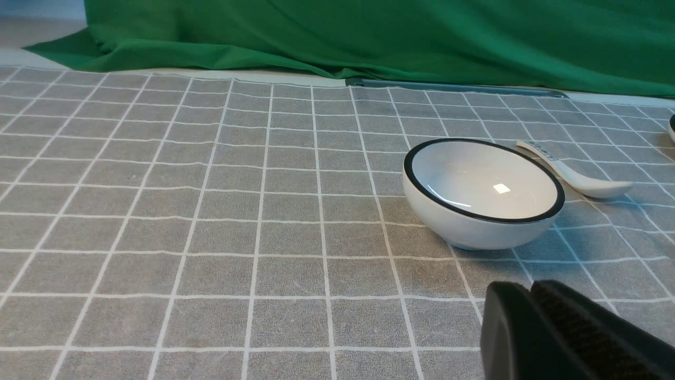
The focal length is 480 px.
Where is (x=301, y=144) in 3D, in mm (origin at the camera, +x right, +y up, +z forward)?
(-37, 50, 469)

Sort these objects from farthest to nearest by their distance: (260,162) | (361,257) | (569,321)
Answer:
(260,162)
(361,257)
(569,321)

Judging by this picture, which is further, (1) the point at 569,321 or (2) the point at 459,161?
(2) the point at 459,161

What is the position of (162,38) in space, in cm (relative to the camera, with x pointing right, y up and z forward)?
(-21.3, 19.0, 57.6)

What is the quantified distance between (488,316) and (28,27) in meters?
0.754

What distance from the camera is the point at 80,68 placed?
562 millimetres

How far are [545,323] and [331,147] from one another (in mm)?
382

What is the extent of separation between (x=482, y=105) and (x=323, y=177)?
0.871 feet

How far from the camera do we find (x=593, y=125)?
56.8 cm

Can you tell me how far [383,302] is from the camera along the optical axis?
30.7 cm

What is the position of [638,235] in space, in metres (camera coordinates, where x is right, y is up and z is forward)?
(0.245, -0.032, 0.393)

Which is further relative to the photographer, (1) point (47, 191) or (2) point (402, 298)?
(1) point (47, 191)

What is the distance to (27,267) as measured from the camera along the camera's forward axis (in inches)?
11.99

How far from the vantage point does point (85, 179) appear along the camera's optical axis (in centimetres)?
38.8

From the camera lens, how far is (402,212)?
0.389 m

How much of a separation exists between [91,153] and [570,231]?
41.1cm

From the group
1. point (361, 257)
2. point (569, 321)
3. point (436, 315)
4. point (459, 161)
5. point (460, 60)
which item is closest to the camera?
point (569, 321)

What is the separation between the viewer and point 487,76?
0.636m

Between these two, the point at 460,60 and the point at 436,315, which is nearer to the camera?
the point at 436,315

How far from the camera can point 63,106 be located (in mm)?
486

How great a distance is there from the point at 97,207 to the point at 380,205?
21.9 cm

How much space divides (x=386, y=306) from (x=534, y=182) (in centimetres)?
15.1

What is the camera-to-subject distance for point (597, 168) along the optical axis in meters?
0.483
